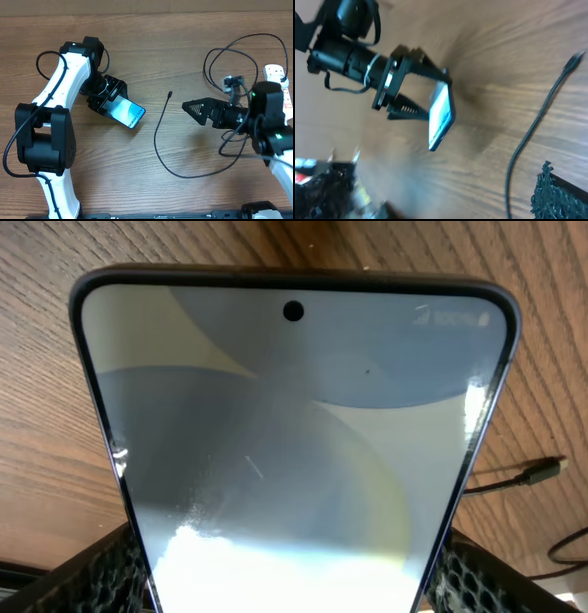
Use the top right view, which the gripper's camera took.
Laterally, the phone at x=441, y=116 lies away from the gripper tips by 3 mm to the left.
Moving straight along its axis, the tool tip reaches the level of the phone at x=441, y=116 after 184 mm.
